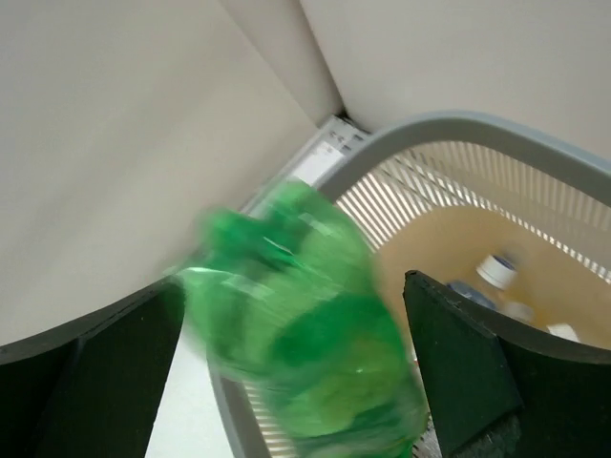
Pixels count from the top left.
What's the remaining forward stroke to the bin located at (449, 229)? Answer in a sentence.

Depth-wise, along the approach, the bin located at (449, 229) lies in front of the fingers by 0.14 m.

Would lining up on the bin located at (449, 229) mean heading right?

Yes

